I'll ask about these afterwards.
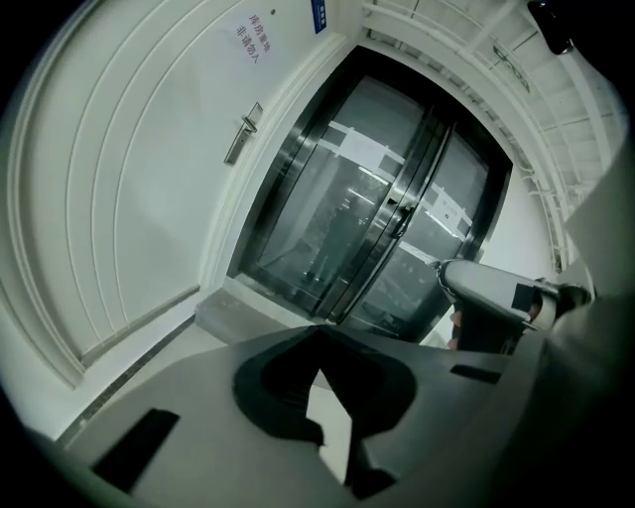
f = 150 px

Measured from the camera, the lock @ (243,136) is 57.1 cm away.
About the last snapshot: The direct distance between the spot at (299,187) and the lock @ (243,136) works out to 54.4 cm.
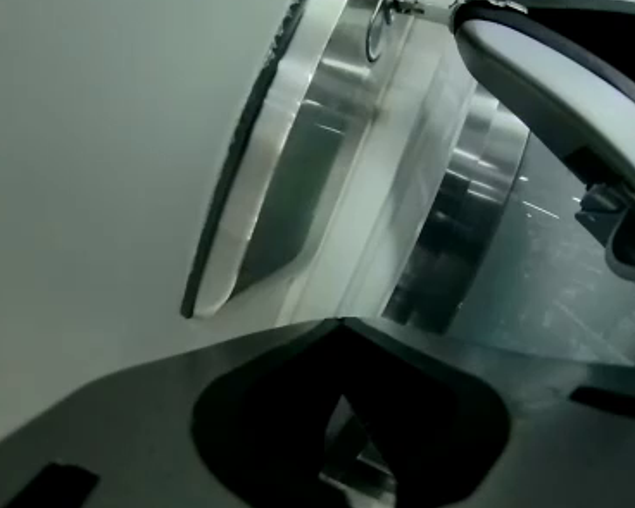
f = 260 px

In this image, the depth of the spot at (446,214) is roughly 48.5 cm.
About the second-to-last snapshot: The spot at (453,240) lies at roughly 104.6 cm from the camera.
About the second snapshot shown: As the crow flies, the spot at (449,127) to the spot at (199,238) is 19.1 cm.
